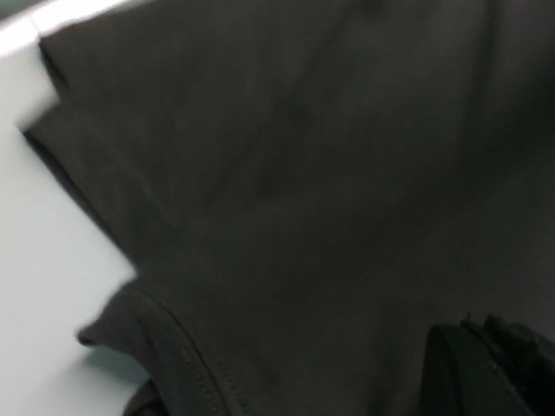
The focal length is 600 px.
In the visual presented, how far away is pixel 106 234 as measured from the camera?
0.275 m

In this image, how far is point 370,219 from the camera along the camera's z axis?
28.7 centimetres

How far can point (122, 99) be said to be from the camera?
30.3 cm

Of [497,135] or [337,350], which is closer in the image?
[337,350]

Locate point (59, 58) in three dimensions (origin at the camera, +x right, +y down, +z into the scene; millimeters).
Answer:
(-113, -77, 310)

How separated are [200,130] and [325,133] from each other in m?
0.063

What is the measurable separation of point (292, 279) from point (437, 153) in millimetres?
98

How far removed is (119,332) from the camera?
22.9 cm

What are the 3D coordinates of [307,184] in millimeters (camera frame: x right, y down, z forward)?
(14, -12, 295)

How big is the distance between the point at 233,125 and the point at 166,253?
7.5 centimetres

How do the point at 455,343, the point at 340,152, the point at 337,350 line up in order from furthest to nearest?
the point at 340,152, the point at 337,350, the point at 455,343

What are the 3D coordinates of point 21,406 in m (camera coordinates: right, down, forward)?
(-0.103, 0.080, 0.239)

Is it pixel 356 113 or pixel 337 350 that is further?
pixel 356 113

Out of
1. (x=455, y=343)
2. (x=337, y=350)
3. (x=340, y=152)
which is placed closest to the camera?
(x=455, y=343)

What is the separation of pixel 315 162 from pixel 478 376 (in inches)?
8.24

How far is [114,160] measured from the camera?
0.288 m

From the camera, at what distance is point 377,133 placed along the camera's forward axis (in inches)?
12.20

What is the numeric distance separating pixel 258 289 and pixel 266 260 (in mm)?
14

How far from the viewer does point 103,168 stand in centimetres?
28.5

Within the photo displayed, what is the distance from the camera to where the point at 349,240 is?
28.2cm

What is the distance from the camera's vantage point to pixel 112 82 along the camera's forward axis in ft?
1.006

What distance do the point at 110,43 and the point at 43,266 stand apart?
0.408ft

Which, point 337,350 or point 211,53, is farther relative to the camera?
point 211,53
